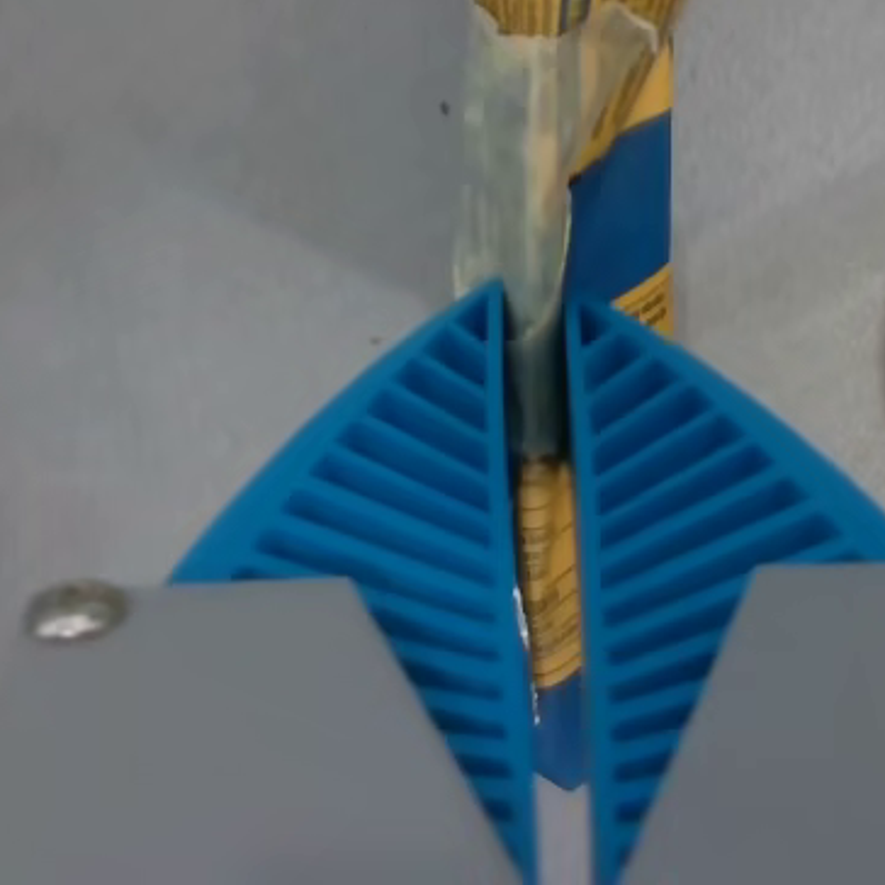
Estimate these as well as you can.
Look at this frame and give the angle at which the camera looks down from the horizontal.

62°.

